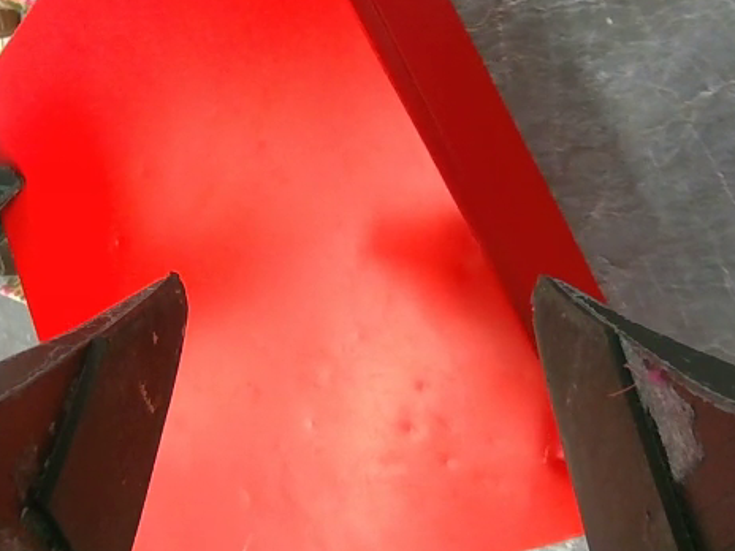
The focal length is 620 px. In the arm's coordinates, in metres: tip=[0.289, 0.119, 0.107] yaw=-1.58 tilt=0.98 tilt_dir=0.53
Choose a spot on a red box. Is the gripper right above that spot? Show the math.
Red box: pixel (276, 225)
Where the gripper would land: (410, 281)
Offset right in the image ≈ -0.047 m
Offset up in the image ≈ 0.013 m
Image right, in the arm's axes = (cos(yaw), sin(yaw)) = (cos(-1.58), sin(-1.58)) = (-0.009, -1.000)
Image up, in the arm's axes = (-sin(yaw), cos(yaw)) = (1.000, -0.009)
Move = offset right · image right + offset up · image up = -0.047 · (-0.009, -1.000) + 0.013 · (1.000, -0.009) = (0.013, 0.047) m
Goal = tip + move = (0.289, 0.119) + (0.013, 0.047) = (0.302, 0.166) m
Length of the move = √(0.013² + 0.047²) = 0.049 m
Lined up (within 0.02 m)? 0.049 ≥ 0.02, so no
